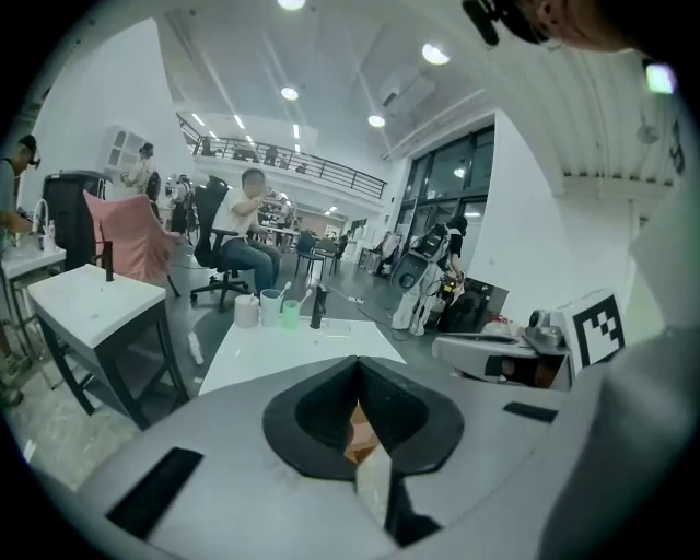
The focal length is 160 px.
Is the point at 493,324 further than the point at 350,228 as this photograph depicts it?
No

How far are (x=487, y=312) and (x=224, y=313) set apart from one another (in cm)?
271.0

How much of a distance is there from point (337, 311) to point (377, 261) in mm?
3309

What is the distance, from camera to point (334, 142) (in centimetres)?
503.1

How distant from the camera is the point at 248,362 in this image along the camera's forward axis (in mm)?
379

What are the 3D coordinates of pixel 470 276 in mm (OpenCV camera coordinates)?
(2022, -23, 2509)

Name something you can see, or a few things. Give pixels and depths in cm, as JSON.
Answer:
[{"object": "cups", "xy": [271, 307], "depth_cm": 52.6}]

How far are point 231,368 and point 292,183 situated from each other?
246.33 inches

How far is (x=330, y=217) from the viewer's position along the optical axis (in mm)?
6088

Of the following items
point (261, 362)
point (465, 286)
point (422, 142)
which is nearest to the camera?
point (261, 362)

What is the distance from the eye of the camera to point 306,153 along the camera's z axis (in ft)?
16.374

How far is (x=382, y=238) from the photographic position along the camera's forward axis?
222.46 inches

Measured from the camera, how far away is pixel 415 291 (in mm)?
1883

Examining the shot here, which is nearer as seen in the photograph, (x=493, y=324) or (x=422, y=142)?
(x=493, y=324)

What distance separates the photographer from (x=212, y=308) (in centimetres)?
118.8

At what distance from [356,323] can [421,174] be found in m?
5.764

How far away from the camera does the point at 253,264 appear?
1.250 meters

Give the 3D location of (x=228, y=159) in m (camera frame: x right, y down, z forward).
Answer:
(-4.309, -4.065, 4.097)
